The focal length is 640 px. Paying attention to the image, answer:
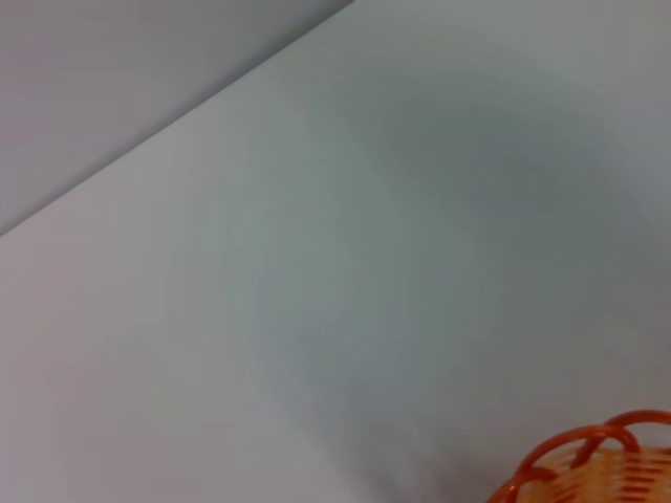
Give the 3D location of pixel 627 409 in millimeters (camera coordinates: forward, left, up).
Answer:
(230, -106, -55)

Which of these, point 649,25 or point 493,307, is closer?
point 493,307

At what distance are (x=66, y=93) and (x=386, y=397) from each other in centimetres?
16.8

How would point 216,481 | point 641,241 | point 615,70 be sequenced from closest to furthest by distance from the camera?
point 216,481
point 641,241
point 615,70

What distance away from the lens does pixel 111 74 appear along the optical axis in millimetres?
257

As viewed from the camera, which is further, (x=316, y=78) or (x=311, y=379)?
(x=316, y=78)

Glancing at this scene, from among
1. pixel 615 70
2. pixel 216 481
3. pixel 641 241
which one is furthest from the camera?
pixel 615 70

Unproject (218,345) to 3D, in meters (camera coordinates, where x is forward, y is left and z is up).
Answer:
(0.247, 0.042, -0.035)

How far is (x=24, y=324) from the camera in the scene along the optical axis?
0.254 m

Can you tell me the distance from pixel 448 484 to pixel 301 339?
0.074 meters

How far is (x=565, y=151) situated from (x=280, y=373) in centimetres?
15.7

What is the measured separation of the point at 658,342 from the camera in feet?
0.790

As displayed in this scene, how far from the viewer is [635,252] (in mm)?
258

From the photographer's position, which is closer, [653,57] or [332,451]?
[332,451]

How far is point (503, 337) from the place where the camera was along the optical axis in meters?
0.244

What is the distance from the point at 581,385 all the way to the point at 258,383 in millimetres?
118

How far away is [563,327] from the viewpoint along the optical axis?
0.803ft

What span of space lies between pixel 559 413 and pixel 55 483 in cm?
18.0

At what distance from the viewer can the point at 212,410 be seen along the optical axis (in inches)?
9.27

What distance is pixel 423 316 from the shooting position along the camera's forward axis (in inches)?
9.79

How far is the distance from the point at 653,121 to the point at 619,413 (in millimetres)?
136

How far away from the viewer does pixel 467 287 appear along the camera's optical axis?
9.98 inches

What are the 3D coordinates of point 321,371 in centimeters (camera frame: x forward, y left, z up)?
(24.0, 0.3, -4.4)
